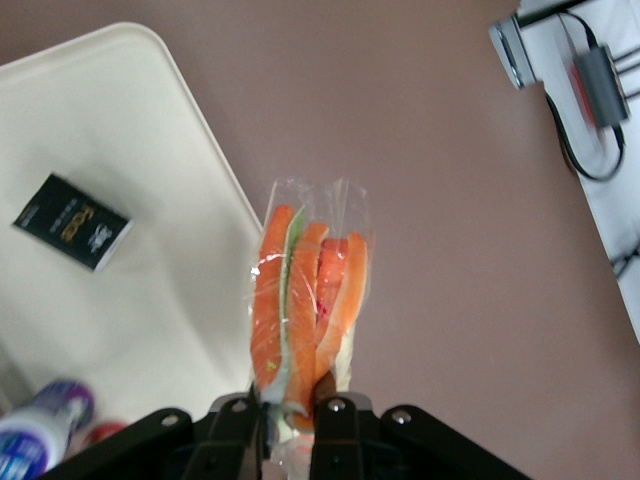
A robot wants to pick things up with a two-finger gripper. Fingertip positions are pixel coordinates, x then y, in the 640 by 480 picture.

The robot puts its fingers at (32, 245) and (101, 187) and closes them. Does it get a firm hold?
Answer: Yes

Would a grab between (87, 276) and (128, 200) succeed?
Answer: Yes

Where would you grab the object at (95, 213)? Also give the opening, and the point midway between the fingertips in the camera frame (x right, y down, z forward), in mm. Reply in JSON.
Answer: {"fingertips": [[56, 258], [107, 187]], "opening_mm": 76, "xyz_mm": [-216, -16, 341]}

